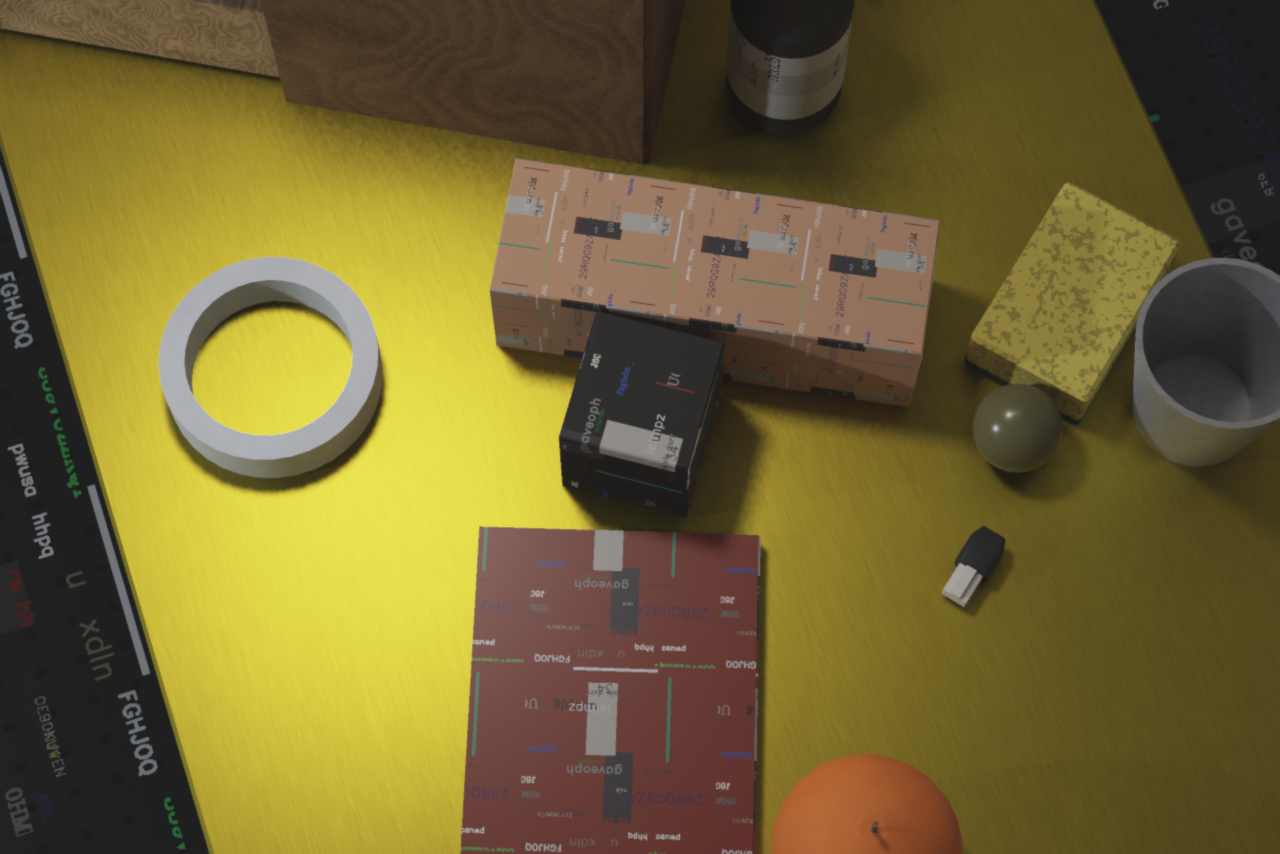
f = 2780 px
Looking at this photo, what's the depth of the sponge near 1071,301? -> about 1.26 m
What's the camera's distance to the cup near 1208,360? -> about 1.28 m
Compute the norm of the vector from the spot at pixel 263,237 to the sponge near 1071,301. -> about 0.38 m
Report the point-to-point distance between the cup near 1208,360 and the spot at pixel 410,42. -> about 0.39 m
Estimate how far from the lens the box near 641,413 is. -> about 1.20 m
